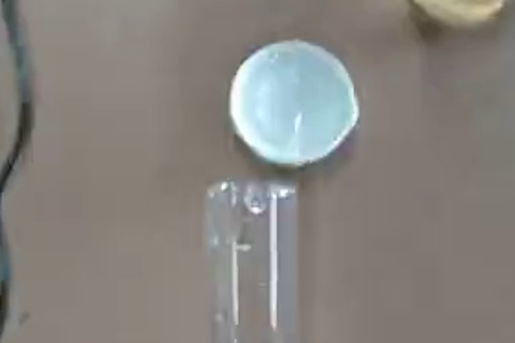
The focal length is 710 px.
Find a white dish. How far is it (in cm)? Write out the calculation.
Location: (292, 105)
Edges: (247, 58), (336, 148)
Span in pixels = √((336 - 247)² + (148 - 58)²) = 127 px
Physical span ≈ 6.9 cm
Distance = focal length × physical span / span in pixels = 710 × 6.9 / 127 = 38.6 cm
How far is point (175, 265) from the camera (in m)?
0.39
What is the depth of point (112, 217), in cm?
38.6
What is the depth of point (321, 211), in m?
0.40
